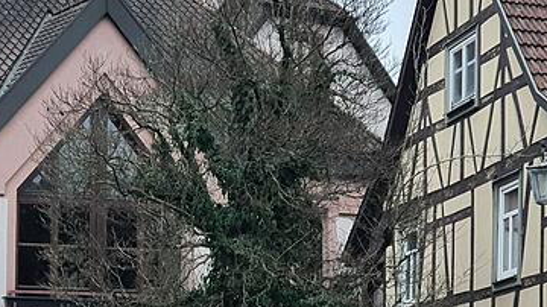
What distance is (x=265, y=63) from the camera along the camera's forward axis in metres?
24.5

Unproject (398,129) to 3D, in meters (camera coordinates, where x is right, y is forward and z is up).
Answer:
(2.00, 30.50, 0.38)

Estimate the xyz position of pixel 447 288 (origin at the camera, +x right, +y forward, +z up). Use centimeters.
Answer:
(240, 2642, -186)

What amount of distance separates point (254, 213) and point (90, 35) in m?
8.17

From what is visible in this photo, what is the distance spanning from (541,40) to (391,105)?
617 centimetres

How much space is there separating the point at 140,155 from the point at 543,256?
18.2ft

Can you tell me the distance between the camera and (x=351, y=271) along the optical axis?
79.9ft

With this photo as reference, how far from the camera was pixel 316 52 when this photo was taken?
24248 millimetres

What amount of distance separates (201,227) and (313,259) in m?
1.49

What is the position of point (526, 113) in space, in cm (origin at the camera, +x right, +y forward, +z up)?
(338, 2553, 54)

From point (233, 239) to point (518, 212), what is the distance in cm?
429

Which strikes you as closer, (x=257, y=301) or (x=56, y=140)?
(x=257, y=301)

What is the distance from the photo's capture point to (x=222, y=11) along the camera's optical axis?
24349 millimetres

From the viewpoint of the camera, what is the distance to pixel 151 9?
3391cm

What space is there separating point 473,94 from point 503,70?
3.90 ft

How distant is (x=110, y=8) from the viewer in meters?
31.3

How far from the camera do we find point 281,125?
24.1m

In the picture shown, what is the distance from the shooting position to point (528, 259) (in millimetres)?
25149

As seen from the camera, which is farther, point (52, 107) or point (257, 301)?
point (52, 107)

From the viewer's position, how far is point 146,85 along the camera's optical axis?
88.8ft

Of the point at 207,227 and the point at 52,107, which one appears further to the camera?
the point at 52,107
